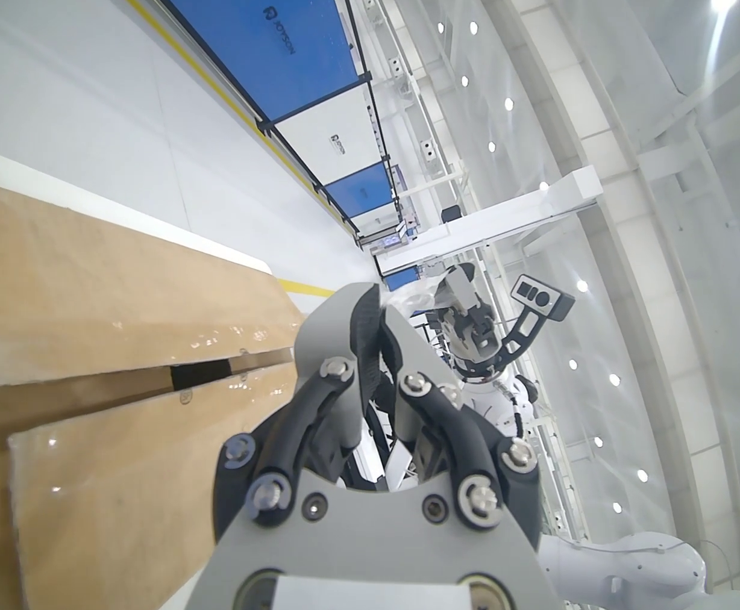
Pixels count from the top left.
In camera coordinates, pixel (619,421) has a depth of 509.8cm.
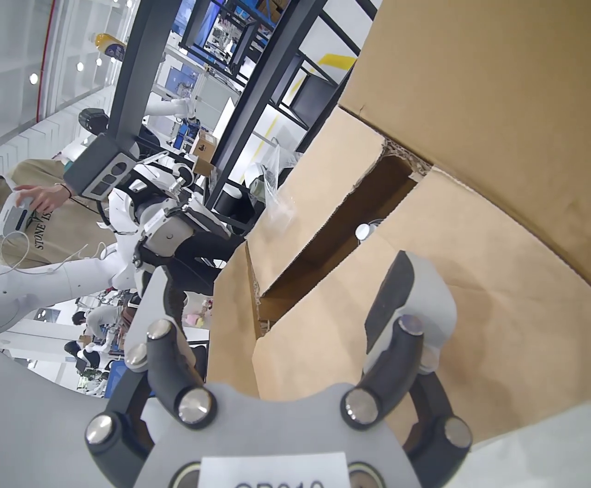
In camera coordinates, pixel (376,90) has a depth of 19.8cm.
